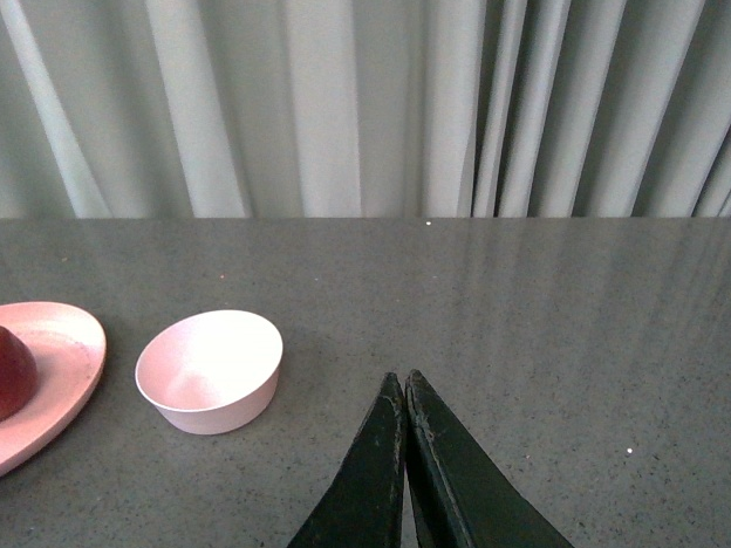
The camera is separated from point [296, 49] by five hundred ninety millimetres.
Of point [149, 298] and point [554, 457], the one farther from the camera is point [149, 298].
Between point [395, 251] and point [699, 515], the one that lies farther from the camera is point [395, 251].
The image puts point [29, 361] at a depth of four hundred millimetres.
